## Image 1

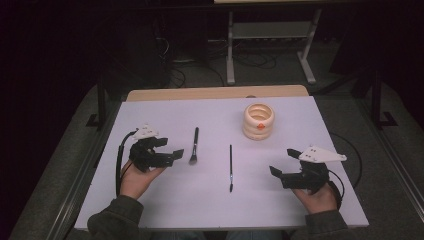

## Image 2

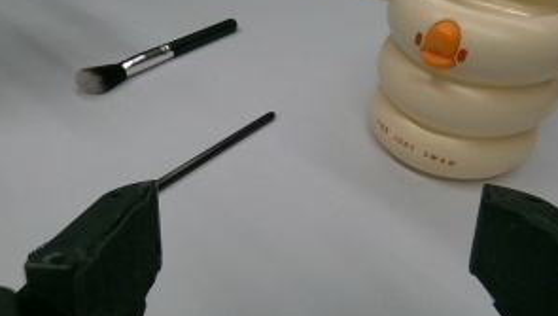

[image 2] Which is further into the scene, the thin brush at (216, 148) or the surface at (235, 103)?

the surface at (235, 103)

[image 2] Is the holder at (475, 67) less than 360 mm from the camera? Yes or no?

yes

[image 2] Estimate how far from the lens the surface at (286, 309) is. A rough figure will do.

184 mm

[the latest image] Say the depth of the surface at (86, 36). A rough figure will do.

377 mm

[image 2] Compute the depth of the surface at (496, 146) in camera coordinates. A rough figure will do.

222 mm

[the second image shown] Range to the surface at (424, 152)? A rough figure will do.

231 mm

